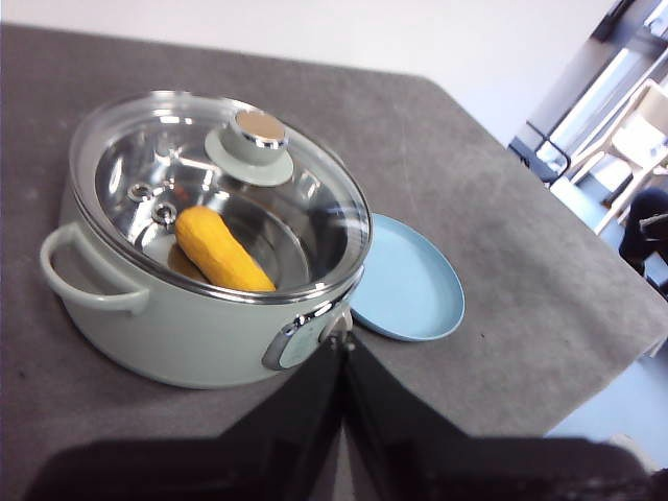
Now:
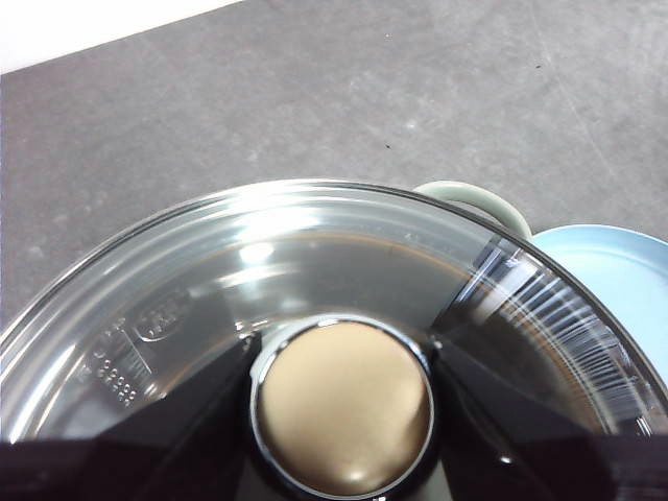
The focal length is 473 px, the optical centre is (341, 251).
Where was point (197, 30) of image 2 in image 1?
[192, 54]
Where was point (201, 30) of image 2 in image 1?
[195, 55]
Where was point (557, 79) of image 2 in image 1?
[404, 160]
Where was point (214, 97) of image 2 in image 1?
[194, 91]
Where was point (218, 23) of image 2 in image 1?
[207, 55]
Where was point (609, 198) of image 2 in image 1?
[408, 220]
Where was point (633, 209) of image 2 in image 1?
[419, 229]
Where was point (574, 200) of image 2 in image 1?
[389, 214]
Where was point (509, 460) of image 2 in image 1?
on the gripper
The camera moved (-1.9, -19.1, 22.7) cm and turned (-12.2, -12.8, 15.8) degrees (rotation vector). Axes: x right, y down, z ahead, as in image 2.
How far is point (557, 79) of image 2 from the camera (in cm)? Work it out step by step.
In image 1: (404, 160)
Lens distortion: small
With the camera's turn undone = (404, 160) rotated by (12.2, 12.8, -15.8) degrees = (478, 10)
Disparity in x = 478 - 557 = -79 px
Pixels from centre = 478 - 341 = 137 px
Depth = (focal length * move right - pixels from centre * move ahead) / disparity = (473 * (-1.9) - 137 * 22.7) / (-79) = (-898.7 - 3109.9) / (-79) = -4008.6 / (-79) = 50.7 cm
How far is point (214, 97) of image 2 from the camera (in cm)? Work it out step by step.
In image 1: (194, 91)
Lens distortion: small
With the camera's turn undone = (194, 91) rotated by (12.2, 12.8, -15.8) degrees = (243, 17)
Disparity in y = 17 - 97 = -80 px
Pixels from centre = 17 - 251 = -234 px
Depth = (focal length * move down - pixels from centre * move ahead) / disparity = (473 * (-19.1) - (-234) * 22.7) / (-80) = (-9034.3 - (-5311.8)) / (-80) = -3722.5 / (-80) = 46.5 cm
